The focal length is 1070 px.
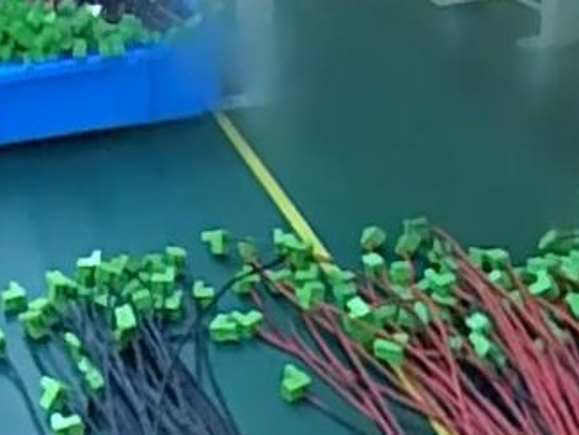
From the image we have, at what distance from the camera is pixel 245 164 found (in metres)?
0.95

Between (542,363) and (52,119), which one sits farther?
(52,119)

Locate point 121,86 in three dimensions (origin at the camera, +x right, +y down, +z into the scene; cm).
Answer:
(-15.5, -12.1, 97.6)

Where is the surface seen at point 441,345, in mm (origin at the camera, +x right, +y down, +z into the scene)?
(90, 75, 645)

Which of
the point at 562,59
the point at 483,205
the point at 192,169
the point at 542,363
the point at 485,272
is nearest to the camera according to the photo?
the point at 542,363

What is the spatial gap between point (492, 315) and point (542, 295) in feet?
0.12

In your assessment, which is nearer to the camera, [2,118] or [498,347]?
[498,347]

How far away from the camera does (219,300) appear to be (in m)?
0.72

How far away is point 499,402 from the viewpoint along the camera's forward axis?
62.1 centimetres

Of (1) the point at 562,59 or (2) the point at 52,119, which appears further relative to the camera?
(1) the point at 562,59

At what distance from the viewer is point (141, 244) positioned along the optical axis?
78.2 cm

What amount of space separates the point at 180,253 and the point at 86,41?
28.5 cm

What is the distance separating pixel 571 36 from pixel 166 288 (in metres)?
0.73

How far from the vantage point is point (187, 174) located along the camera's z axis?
94.5cm

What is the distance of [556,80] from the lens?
1364 millimetres

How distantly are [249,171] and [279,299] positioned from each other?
0.764 feet

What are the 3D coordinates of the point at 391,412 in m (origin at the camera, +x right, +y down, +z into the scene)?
(0.059, 0.113, 0.632)

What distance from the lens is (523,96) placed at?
143.5 cm

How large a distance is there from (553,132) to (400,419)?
921 millimetres

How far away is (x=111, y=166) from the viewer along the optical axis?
38.14 inches

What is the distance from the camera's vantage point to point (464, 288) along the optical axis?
2.287 feet

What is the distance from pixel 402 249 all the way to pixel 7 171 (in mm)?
399

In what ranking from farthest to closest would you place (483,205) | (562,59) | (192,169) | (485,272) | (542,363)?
(483,205) → (562,59) → (192,169) → (485,272) → (542,363)
